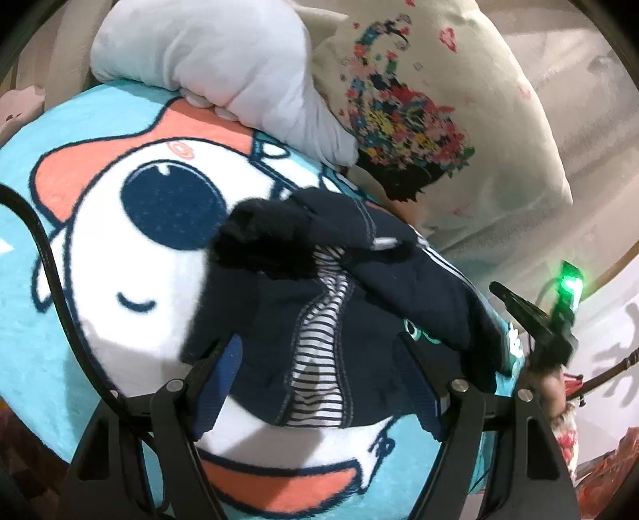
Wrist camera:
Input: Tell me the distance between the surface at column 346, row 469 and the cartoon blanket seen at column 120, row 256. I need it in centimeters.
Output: roughly 21.6 centimeters
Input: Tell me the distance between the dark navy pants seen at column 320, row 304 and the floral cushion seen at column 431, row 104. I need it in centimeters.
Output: roughly 22.2 centimeters
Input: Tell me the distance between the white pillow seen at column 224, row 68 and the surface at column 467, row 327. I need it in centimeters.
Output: roughly 40.5 centimeters
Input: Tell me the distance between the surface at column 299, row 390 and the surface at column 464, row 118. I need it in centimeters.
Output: roughly 28.2 centimeters
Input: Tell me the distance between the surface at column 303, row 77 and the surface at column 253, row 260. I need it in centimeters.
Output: roughly 21.2 centimeters
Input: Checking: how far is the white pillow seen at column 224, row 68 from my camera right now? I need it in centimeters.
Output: It's 18.0 centimeters away.
